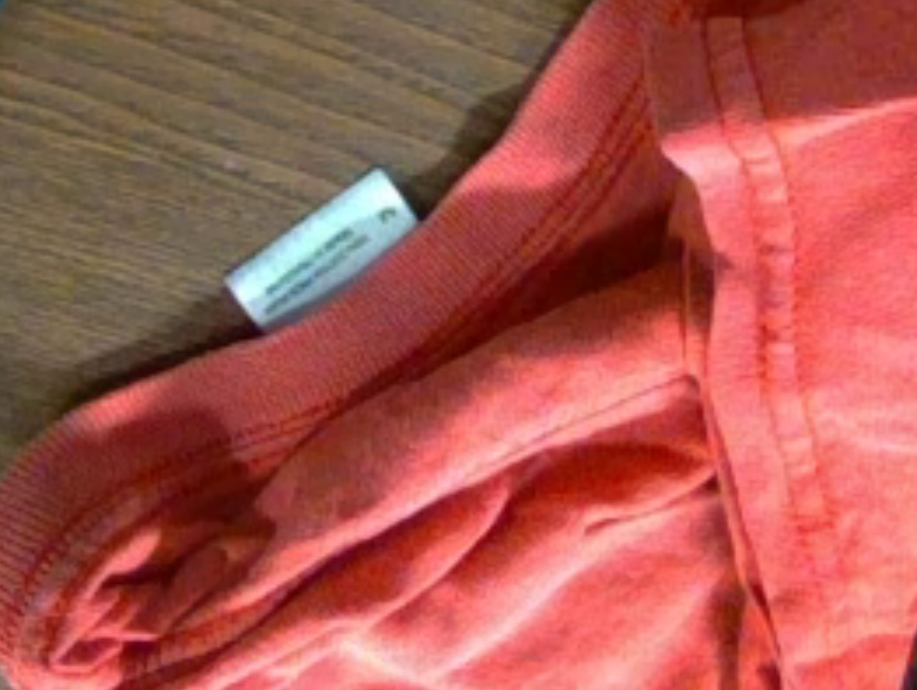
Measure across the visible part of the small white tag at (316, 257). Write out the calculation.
Physical size ≈ 3.3 cm
Endpoints: (247, 308), (400, 197)
Size in the image = √((400 − 247)² + (308 − 197)²) = 189 px
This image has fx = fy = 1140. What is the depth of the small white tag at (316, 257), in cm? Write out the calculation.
Distance from the camera = focal length × physical size / size in the image = 1140 × 3.3 / 189 = 19.9 cm
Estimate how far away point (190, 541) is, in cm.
19.1
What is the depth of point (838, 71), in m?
0.158
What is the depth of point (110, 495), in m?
0.190
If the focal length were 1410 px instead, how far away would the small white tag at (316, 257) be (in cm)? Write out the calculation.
Distance from the camera = focal length × physical size / size in the image = 1410 × 3.3 / 189 = 24.6 cm
